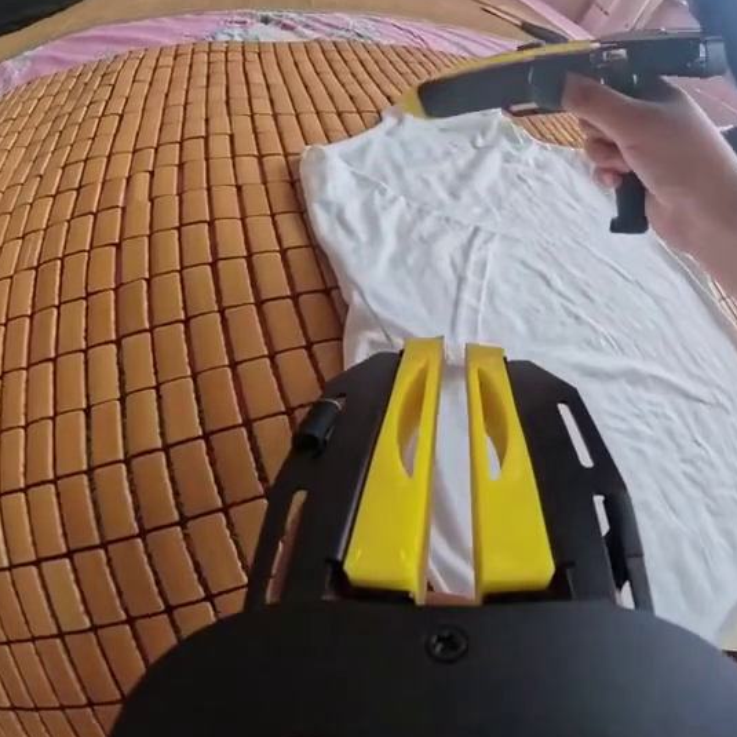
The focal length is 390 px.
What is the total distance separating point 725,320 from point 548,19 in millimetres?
1429

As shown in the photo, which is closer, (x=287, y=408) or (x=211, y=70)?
(x=287, y=408)

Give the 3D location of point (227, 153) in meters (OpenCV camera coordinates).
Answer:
(-0.143, -0.197, 0.329)

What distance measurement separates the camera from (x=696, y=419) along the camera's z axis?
277mm

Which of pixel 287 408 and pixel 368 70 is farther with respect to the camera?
pixel 368 70

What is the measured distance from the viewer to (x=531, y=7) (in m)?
1.032

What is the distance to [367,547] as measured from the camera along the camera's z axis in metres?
0.068

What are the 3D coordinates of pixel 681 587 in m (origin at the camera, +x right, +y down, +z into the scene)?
(0.225, 0.178, 0.205)

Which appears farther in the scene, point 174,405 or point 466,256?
point 466,256

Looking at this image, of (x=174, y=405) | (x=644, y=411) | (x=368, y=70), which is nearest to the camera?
(x=174, y=405)

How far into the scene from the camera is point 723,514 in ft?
0.771

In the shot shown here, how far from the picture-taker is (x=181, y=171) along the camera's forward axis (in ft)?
1.024

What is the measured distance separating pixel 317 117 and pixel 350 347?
0.981 ft

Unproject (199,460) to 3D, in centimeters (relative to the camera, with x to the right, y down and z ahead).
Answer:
(-9.8, 5.3, 21.4)

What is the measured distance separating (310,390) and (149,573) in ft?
0.471

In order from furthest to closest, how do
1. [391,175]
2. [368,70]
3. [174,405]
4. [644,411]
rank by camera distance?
[368,70], [391,175], [644,411], [174,405]

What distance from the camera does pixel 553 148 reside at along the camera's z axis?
443mm

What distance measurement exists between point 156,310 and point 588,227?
17.25 inches

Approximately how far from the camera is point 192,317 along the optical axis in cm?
25.5

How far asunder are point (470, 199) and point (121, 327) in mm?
331

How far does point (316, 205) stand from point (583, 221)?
1.006 ft

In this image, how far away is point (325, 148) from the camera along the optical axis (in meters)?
0.340

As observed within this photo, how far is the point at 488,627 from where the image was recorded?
0.159 feet
